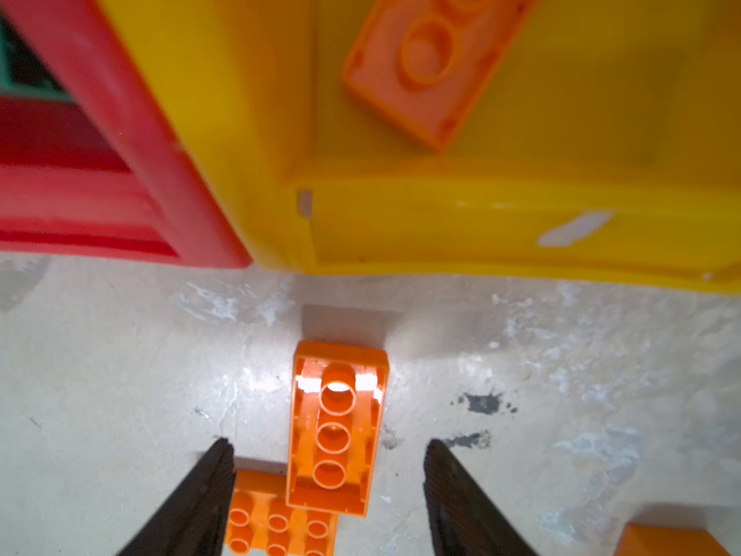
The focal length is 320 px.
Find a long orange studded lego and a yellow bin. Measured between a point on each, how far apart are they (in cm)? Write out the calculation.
Long orange studded lego: pixel (339, 375), depth ≈ 10.8 cm
Yellow bin: pixel (606, 116), depth ≈ 8.8 cm
Offset in the image plane ≈ 10.2 cm
Depth offset = 10.8 - 8.8 = 2.0 cm
Distance = √(offset in the image plane² + depth offset²) = √(10.2² + 2.0²) = 10.4 cm
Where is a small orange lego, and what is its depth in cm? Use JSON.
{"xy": [428, 50], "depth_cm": 7.9}
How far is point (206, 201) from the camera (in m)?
0.05
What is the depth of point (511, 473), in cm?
13.0
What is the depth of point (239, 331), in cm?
12.1
